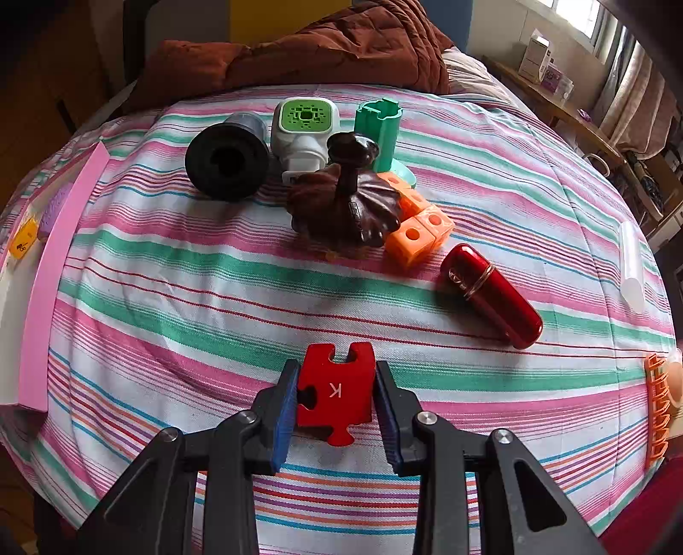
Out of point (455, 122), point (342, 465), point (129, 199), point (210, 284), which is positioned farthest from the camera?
point (455, 122)

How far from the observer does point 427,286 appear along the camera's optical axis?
14.5 centimetres

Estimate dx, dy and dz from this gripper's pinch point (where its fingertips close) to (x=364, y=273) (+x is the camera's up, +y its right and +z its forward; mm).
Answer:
(50, 15, 17)

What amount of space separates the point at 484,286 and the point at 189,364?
16.0 centimetres

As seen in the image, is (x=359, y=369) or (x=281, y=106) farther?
(x=281, y=106)

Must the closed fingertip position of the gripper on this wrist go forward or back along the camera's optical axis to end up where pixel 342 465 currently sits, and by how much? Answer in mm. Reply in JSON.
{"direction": "back", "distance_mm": 27}

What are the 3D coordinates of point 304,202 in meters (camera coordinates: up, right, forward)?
(0.049, -0.016, 0.128)

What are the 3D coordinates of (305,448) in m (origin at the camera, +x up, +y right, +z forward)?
(-0.068, -0.014, 0.105)

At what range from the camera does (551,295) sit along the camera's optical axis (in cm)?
14.9

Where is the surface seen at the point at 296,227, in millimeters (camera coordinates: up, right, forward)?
(36, -20, 130)

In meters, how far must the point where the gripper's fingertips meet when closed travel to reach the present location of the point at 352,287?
0.045

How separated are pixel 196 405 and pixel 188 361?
23 mm

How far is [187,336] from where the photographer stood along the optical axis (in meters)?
0.124

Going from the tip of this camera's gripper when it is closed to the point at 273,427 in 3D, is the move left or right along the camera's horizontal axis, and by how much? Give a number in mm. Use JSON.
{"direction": "left", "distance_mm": 21}

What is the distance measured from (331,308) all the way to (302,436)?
6.6cm

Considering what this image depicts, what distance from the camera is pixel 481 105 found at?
0.950 feet

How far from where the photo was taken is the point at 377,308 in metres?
0.137

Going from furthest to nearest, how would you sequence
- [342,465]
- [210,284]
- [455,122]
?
[455,122]
[210,284]
[342,465]

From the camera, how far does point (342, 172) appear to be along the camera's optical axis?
11.7 cm

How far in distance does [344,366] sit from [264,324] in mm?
48

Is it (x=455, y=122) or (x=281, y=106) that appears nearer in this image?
(x=281, y=106)

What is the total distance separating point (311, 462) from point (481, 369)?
10.0 centimetres

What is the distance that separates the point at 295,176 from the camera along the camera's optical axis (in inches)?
6.31

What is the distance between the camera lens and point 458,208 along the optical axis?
0.572 feet

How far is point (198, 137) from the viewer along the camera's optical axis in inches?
4.93

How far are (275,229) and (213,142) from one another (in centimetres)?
7.2

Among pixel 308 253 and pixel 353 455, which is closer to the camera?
pixel 353 455
